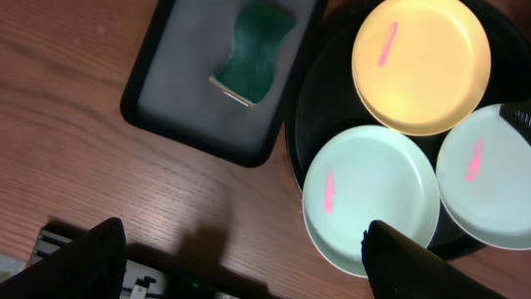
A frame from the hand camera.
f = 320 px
Question: Would panning the wrist camera slightly left bring the yellow plate near <421, 61> nearer the image centre?
Answer: no

Question: If the robot grabbed at the view's centre and missed the yellow plate near <421, 61>, which way should the next attempt move, left or right?
Answer: right

